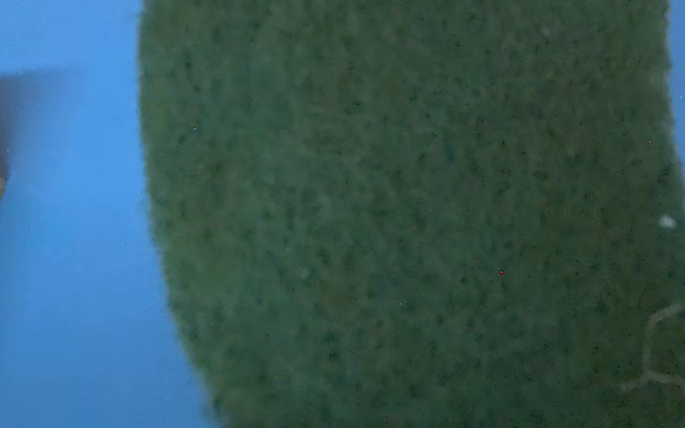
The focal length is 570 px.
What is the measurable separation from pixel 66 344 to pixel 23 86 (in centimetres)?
7.6

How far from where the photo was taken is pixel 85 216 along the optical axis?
0.17m

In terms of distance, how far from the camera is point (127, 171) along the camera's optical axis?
16.8 centimetres

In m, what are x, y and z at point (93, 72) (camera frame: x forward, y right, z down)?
(0.185, -0.066, -0.039)

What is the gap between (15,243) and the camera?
0.17 metres

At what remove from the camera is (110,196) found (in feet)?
0.55

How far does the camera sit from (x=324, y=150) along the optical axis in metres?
0.07

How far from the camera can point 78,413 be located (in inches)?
5.83

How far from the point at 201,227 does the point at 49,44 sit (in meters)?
0.14

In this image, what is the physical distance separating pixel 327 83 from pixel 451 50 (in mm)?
15

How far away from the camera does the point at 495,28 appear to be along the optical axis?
6.6cm

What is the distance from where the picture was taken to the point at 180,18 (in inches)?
3.05

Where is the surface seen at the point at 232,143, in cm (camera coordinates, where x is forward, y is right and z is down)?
(7.5, -1.2, -0.8)

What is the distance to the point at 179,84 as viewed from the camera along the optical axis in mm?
78

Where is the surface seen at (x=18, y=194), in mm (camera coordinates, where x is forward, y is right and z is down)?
(176, -78, -7)
